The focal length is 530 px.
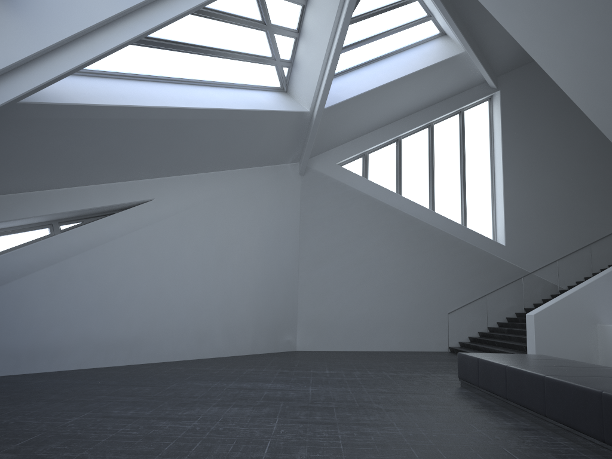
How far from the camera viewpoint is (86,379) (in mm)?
8724

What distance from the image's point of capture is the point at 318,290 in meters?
16.9

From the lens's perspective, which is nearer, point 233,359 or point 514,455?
point 514,455

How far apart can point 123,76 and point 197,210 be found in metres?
3.62

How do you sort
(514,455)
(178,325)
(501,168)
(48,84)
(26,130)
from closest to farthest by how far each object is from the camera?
(514,455)
(48,84)
(26,130)
(178,325)
(501,168)

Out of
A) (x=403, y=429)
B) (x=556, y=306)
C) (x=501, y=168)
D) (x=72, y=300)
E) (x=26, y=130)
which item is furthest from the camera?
(x=501, y=168)

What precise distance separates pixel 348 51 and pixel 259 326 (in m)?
8.61

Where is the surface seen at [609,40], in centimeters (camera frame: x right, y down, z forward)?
(563, -349, 981)

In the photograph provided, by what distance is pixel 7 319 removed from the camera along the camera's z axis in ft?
29.7

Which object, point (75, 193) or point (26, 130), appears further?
point (75, 193)

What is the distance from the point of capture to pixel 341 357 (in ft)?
46.9

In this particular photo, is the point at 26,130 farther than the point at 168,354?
No

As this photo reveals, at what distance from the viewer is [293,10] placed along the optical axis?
13.6 meters

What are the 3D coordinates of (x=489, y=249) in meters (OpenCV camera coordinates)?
(6.49, 0.71, 18.72)

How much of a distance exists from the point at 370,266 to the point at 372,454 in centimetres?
1302

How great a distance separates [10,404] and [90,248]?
455 cm

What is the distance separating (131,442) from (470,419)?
12.4ft

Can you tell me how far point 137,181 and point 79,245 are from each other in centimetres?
219

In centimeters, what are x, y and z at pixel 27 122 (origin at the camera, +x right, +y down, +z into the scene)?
(-464, -178, 884)

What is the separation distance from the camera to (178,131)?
1180cm

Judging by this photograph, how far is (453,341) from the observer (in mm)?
17859

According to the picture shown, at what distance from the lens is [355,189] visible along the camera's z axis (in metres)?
17.7

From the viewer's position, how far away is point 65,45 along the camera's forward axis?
327 inches
